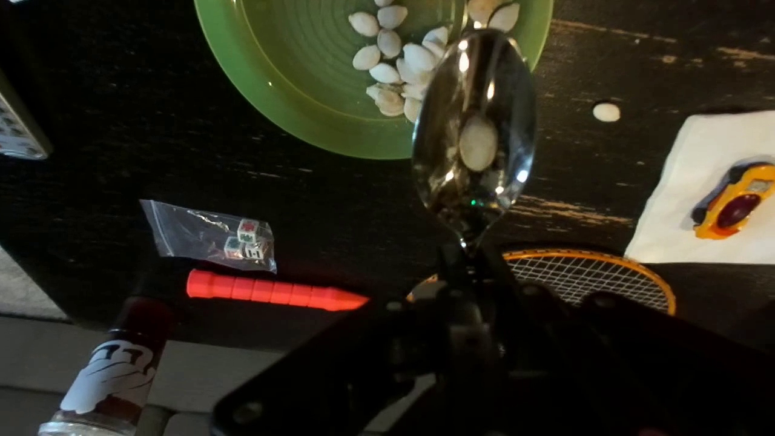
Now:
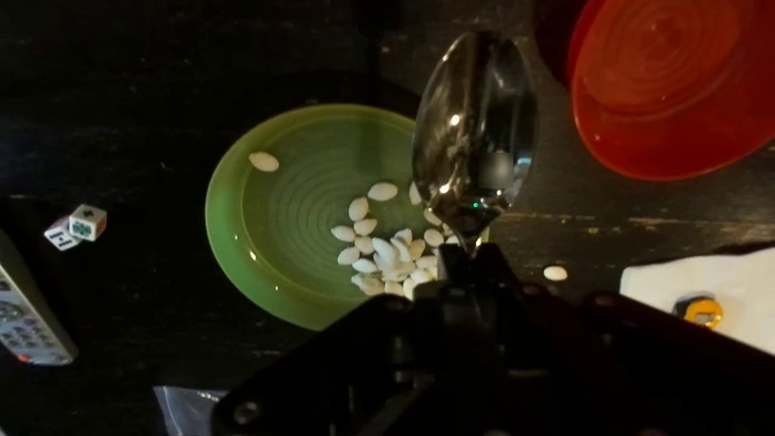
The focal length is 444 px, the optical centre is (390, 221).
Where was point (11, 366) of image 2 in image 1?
out of view
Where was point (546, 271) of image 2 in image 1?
[596, 109]
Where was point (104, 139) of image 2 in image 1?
out of view
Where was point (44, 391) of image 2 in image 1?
[23, 191]
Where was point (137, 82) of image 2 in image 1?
out of view
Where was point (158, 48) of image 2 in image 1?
out of view
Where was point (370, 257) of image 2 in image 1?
[393, 62]
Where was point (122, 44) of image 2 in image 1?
out of view
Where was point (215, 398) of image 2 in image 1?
[207, 220]
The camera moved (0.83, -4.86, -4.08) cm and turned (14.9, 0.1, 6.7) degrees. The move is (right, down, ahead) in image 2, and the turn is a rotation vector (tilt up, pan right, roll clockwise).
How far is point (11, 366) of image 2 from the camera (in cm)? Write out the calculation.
Same point in image 1: out of view, so can't triangulate
Estimated depth ≈ 40.3 cm
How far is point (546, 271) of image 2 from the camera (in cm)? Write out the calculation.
Same point in image 1: (596, 109)
Lens distortion: small
Without the rotation = (596, 109) rotated by (-14.9, -0.1, -6.7) degrees = (580, 204)
Shift in y = 204 - 271 = -67 px
Pixels from centre = 204 - 221 = -17 px
Depth = (focal length × move down - pixels from centre × move ahead) / shift = (444 × (-4.86) - (-17) × (-4.08)) / (-67) = (-2157.84 - 69.36) / (-67) = -2227.2 / (-67) = 33.2 cm
